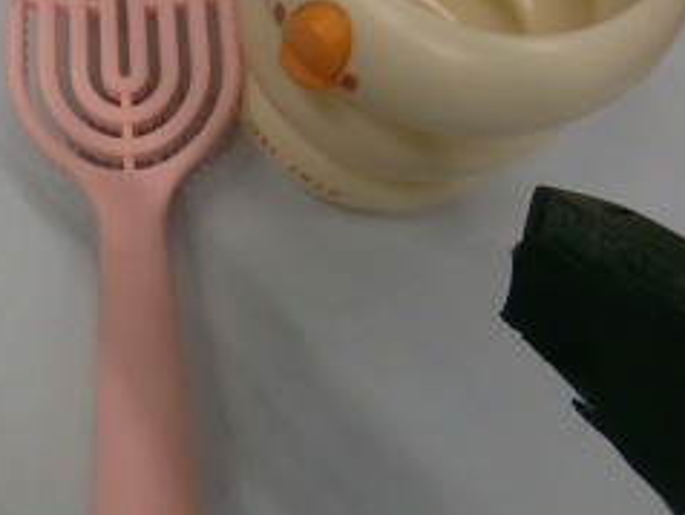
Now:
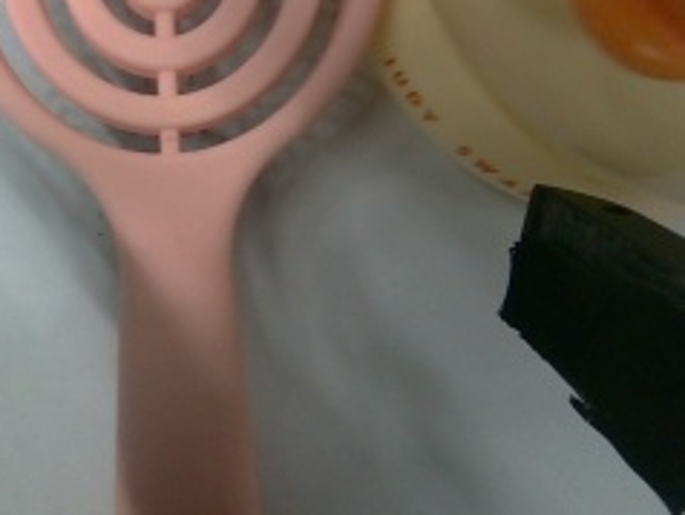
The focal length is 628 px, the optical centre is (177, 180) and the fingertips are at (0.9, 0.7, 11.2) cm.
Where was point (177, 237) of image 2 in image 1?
[133, 219]
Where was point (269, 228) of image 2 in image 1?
[189, 235]
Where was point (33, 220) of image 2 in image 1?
[43, 228]
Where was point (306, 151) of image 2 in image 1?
[211, 183]
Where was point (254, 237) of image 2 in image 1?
[181, 238]
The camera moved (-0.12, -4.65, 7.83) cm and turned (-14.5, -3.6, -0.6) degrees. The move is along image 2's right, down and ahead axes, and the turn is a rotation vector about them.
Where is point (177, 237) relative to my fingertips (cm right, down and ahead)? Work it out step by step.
Match in image 1: (133, 219)
Lens distortion: small
Without the rotation = (133, 219) rotated by (14.5, 3.6, 0.6) degrees = (173, 58)
Shift in y = 58 - 237 = -179 px
Pixels from centre = 58 - 180 = -122 px
Depth = (focal length * move down - pixels from centre * move ahead) / shift = (628 * (-4.65) - (-122) * 7.83) / (-179) = (-2920.2 - (-955.26)) / (-179) = -1964.94 / (-179) = 11.0 cm
Right of the camera = (x - centre x) * depth / focal length = (177 - 177) * 11.0 / 628 = 0.0 cm
Down from the camera = (y - centre y) * depth / focal length = (237 - 180) * 11.0 / 628 = 1.0 cm
Offset = (right, down, depth) - fingertips = (0.0, 1.0, 11.0) - (0.9, 0.7, 11.2) = (-0.9, 0.3, -0.2) cm
If I closed now, would that point be between the fingertips? yes
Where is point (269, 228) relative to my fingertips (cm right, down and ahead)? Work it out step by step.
Match in image 1: (189, 235)
Lens distortion: small
Without the rotation = (189, 235) rotated by (14.5, 3.6, 0.6) degrees = (229, 75)
Shift in y = 75 - 228 = -153 px
Pixels from centre = 75 - 180 = -105 px
Depth = (focal length * move down - pixels from centre * move ahead) / shift = (628 * (-4.65) - (-105) * 7.83) / (-153) = (-2920.2 - (-822.15)) / (-153) = -2098.05 / (-153) = 13.7 cm
Right of the camera = (x - centre x) * depth / focal length = (269 - 177) * 13.7 / 628 = 2.0 cm
Down from the camera = (y - centre y) * depth / focal length = (228 - 180) * 13.7 / 628 = 1.0 cm
Offset = (right, down, depth) - fingertips = (2.0, 1.0, 13.7) - (0.9, 0.7, 11.2) = (1.1, 0.3, 2.5) cm
If I closed now, would that point be between the fingertips? no
